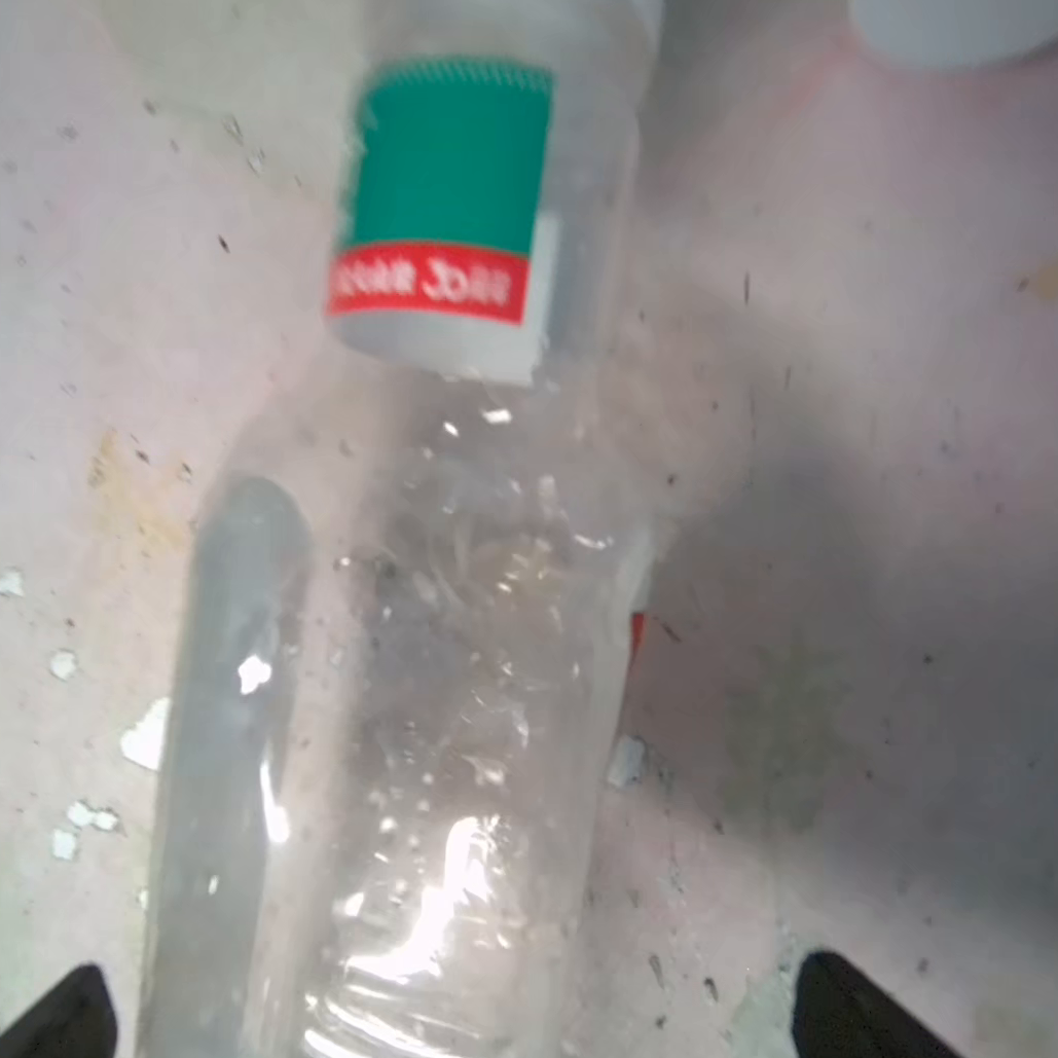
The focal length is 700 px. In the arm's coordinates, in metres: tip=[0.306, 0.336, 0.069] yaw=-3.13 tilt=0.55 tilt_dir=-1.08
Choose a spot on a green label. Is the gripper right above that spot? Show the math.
Green label: pixel (452, 122)
Going straight down, the gripper lands at: (503, 868)
Gap right in the image ≈ 0.005 m (measured parallel to the ground, though from here the point appears left of the landing spot)
Gap up in the image ≈ 0.103 m
Image right, in the arm's axes = (cos(yaw), sin(yaw)) = (cos(-3.13), sin(-3.13)) = (-1.000, -0.012)
Image up, in the arm's axes = (-sin(yaw), cos(yaw)) = (0.012, -1.000)
Move = gap right · image right + gap up · image up = 0.005 · (-1.000, -0.012) + 0.103 · (0.012, -1.000) = (-0.004, -0.103) m
New position = tip + move = (0.306, 0.336) + (-0.004, -0.103) = (0.302, 0.233) m
Length of the move = √((-0.004)² + (-0.103)²) = 0.103 m
Lined up (within 0.02 m)? 0.103 ≥ 0.02, so no
